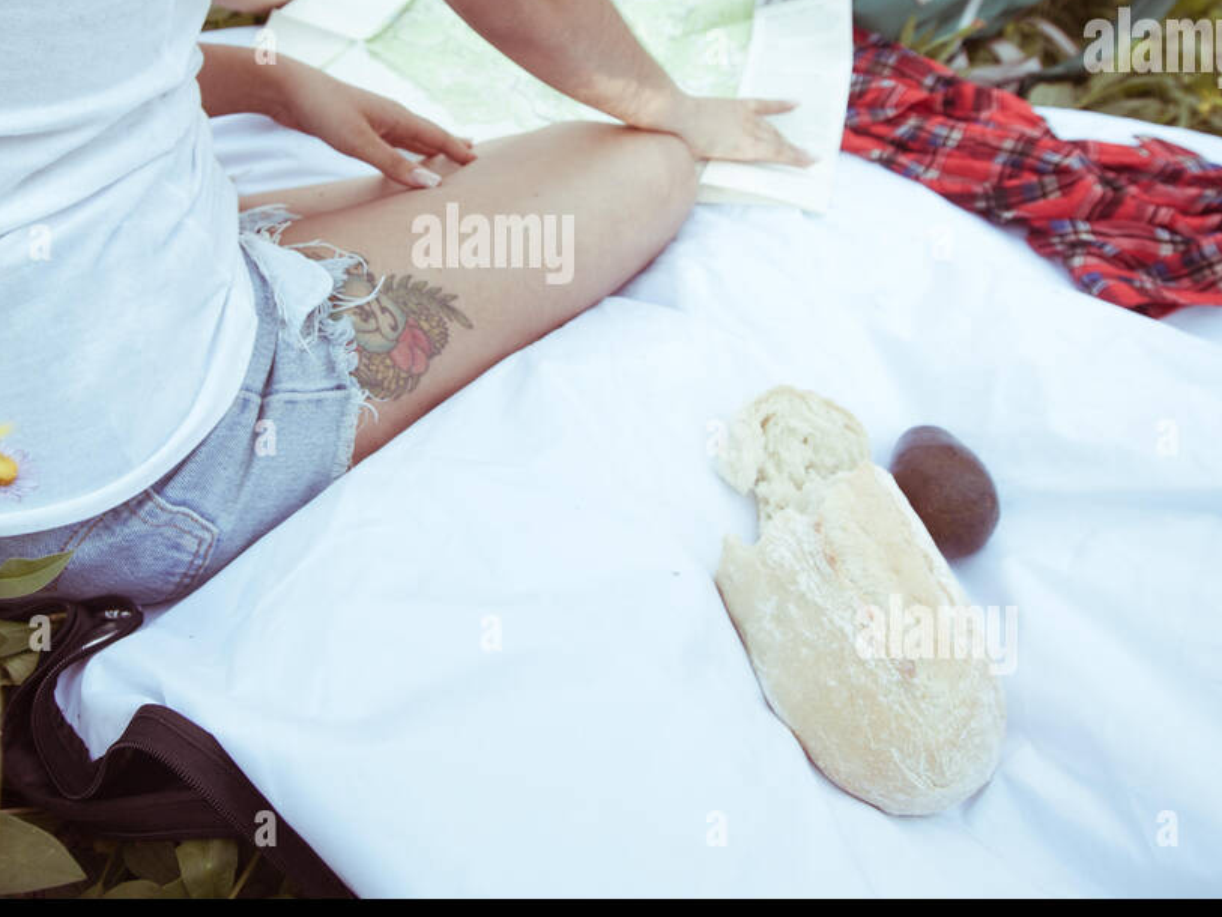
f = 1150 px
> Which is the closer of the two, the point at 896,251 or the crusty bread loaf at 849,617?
the crusty bread loaf at 849,617
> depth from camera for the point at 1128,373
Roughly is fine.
approx. 0.74 m
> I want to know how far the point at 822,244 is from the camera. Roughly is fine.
approx. 0.86 m
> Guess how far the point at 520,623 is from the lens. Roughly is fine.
approx. 0.55 m
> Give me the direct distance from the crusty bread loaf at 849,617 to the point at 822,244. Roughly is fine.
approx. 0.37 m
